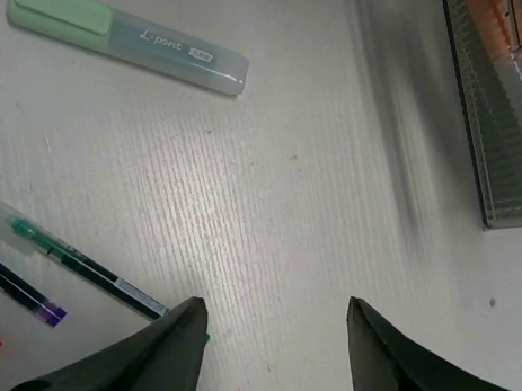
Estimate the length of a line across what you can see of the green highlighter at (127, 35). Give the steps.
True size ≈ 2.4 cm
Opposite edges: (119, 60), (134, 15)
Size in the image = √((134 - 119)² + (60 - 15)²) = 47 px
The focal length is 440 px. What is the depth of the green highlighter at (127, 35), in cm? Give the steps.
Distance = focal length · true size / size in the image = 440 · 2.4 / 47 = 22.5 cm
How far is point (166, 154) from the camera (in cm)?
24.2
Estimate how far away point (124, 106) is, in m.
0.234
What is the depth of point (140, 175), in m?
0.237
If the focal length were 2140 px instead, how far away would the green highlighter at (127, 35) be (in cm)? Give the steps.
Distance = focal length · true size / size in the image = 2140 · 2.4 / 47 = 109.3 cm
